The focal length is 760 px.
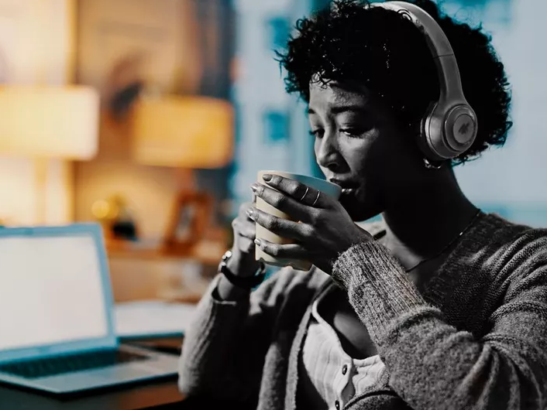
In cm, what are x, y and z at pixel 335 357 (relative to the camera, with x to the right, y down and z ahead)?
(8, 21, 105)

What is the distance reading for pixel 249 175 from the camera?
3.62 meters

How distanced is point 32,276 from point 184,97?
7.21 feet

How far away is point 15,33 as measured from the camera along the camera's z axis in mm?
3023

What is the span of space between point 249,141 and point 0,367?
254 cm

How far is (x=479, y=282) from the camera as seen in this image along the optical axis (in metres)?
0.98

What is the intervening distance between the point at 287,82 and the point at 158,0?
7.96 feet

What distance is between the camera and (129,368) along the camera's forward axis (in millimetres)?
1206

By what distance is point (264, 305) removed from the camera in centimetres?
125

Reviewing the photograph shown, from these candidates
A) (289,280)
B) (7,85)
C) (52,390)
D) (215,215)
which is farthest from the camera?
(215,215)

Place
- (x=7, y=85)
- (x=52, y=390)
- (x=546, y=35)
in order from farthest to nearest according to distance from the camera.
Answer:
1. (x=7, y=85)
2. (x=546, y=35)
3. (x=52, y=390)

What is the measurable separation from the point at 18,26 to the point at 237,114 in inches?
42.9

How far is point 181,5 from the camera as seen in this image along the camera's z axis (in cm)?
351

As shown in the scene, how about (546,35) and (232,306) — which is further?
(546,35)

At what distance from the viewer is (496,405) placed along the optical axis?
79 cm

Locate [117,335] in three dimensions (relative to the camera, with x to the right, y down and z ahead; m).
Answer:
(-0.29, 0.24, 1.42)

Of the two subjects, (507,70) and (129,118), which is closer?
(507,70)

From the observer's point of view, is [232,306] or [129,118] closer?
[232,306]

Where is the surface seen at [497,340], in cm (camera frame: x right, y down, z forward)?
(25, 15, 85)

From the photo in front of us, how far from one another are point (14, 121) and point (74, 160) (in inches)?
21.2

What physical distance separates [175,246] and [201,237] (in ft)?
0.47

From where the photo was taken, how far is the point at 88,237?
1337mm

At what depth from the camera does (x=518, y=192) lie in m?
2.45
